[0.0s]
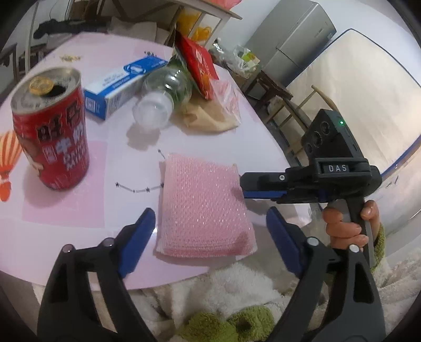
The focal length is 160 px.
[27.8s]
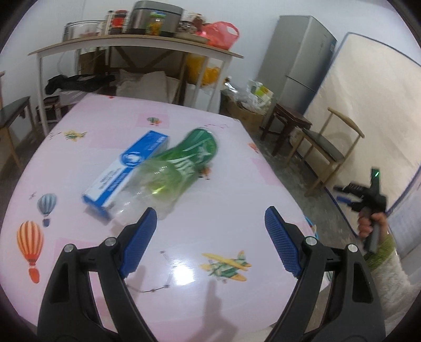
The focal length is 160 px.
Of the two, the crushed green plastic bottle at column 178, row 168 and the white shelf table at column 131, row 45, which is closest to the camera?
The nearer one is the crushed green plastic bottle.
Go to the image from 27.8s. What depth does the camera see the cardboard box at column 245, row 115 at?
Roughly 1.457 meters from the viewpoint.
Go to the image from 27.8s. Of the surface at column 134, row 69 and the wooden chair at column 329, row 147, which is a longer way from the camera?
Probably the surface at column 134, row 69.
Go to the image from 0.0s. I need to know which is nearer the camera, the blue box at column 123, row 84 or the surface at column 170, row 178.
The nearer one is the surface at column 170, row 178.
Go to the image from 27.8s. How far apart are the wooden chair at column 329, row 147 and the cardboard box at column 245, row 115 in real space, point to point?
Roughly 0.825 meters in a straight line.
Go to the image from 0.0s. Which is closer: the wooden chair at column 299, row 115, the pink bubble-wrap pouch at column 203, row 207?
The pink bubble-wrap pouch, it seems.
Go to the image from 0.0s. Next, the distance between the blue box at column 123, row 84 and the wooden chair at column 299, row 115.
I'd say 1.266 meters.
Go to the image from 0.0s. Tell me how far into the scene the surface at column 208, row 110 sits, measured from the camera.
Somewhere near 0.237 meters.
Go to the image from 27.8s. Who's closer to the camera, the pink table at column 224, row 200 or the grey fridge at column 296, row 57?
Should be the pink table.
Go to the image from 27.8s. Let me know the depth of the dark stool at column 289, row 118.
I'd estimate 1.279 meters.
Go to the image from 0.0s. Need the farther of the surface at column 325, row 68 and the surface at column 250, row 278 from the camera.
Looks like the surface at column 325, row 68.
